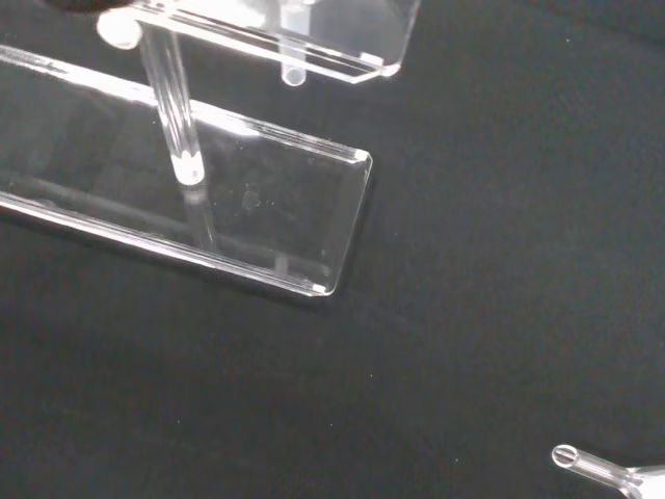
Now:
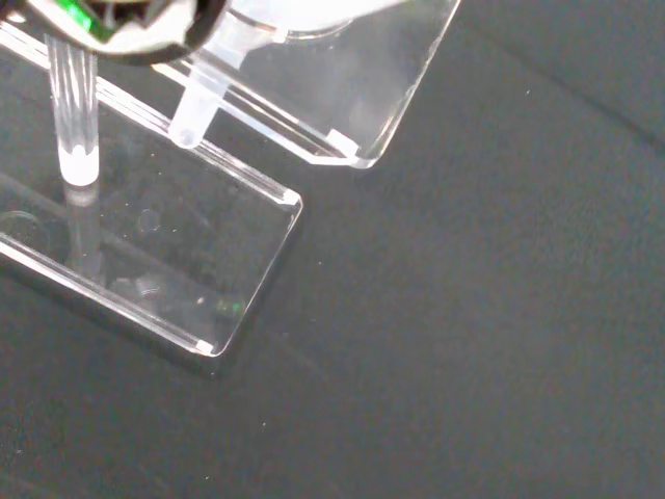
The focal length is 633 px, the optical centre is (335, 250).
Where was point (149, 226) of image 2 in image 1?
[252, 204]
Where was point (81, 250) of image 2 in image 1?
[205, 233]
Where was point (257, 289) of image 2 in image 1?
[349, 236]
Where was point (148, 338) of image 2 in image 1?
[271, 291]
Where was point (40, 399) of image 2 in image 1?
[201, 351]
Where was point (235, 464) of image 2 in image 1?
[362, 376]
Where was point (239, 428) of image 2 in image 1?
[360, 348]
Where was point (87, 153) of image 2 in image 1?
[192, 155]
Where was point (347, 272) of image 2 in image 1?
[424, 207]
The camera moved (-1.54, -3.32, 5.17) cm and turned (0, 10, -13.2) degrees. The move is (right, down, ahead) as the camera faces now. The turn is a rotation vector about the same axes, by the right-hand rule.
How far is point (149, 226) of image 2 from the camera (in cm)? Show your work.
Same point in image 1: (252, 204)
Lens distortion: small
With the camera's turn undone = (252, 204) rotated by (0, -10, 13.2) degrees = (150, 171)
Disparity in y = 171 - 226 = -55 px
Pixels from centre = 171 - 250 = -79 px
Depth = (focal length × move down - pixels from centre × move ahead) / disparity = (633 × (-3.32) - (-79) × 5.17) / (-55) = (-2101.56 - (-408.43)) / (-55) = -1693.13 / (-55) = 30.8 cm
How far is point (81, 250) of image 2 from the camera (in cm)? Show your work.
Same point in image 1: (205, 233)
Lens distortion: small
With the camera's turn undone = (205, 233) rotated by (0, -10, 13.2) degrees = (93, 188)
Disparity in y = 188 - 250 = -62 px
Pixels from centre = 188 - 250 = -62 px
Depth = (focal length × move down - pixels from centre × move ahead) / disparity = (633 × (-3.32) - (-62) × 5.17) / (-62) = (-2101.56 - (-320.54)) / (-62) = -1781.02 / (-62) = 28.7 cm
